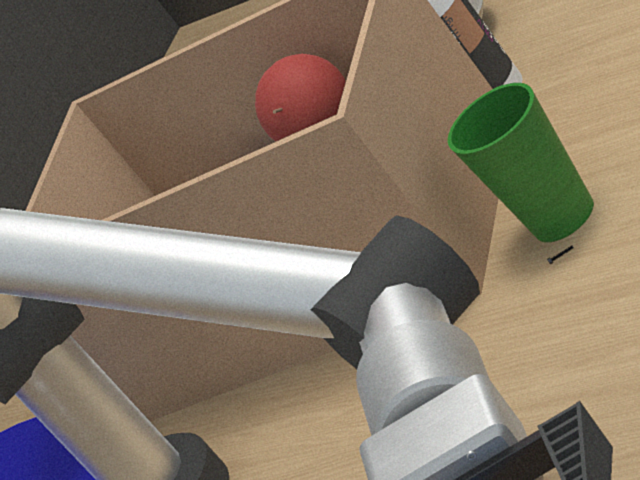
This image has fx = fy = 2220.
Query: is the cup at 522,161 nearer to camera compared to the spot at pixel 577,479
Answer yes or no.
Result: no
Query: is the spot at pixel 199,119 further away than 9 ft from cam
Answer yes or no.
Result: no
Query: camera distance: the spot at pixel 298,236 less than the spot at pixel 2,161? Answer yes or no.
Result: yes
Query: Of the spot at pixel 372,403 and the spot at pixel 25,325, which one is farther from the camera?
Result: the spot at pixel 25,325
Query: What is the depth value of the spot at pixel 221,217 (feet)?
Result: 5.0 ft
